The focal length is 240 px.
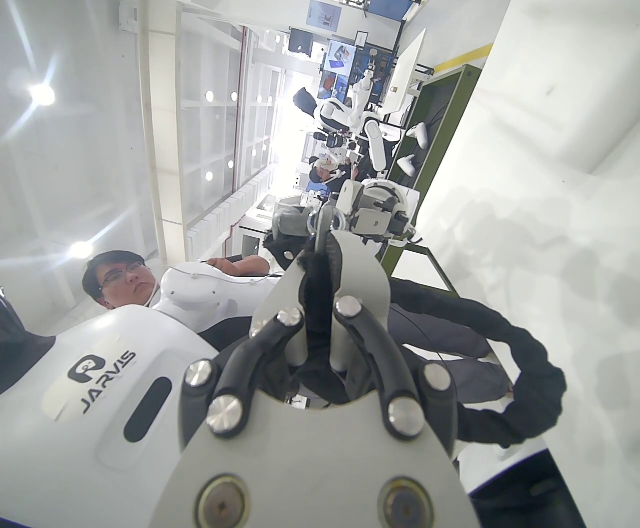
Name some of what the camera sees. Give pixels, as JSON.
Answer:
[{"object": "cable", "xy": [529, 379]}]

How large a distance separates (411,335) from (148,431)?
75.1 centimetres

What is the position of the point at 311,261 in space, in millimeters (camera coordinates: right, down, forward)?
(-3, 4, 127)

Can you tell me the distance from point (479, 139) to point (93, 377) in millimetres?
679

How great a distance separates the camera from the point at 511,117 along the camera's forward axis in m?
0.352

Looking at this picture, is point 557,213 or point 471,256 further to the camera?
point 471,256

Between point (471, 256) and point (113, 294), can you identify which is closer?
point (471, 256)

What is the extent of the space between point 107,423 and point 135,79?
4829 mm

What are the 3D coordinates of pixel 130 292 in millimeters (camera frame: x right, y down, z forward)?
(-586, 119, 731)

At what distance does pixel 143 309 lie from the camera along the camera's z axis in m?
0.362

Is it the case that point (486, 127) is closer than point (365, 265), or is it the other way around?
point (365, 265)

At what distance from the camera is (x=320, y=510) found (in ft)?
0.156

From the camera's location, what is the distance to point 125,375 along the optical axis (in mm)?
257

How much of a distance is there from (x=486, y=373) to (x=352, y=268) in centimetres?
97.5

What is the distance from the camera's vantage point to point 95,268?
0.708 m

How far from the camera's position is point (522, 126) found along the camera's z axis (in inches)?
12.98

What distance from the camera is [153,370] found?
0.280m

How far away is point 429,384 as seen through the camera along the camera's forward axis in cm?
7.3
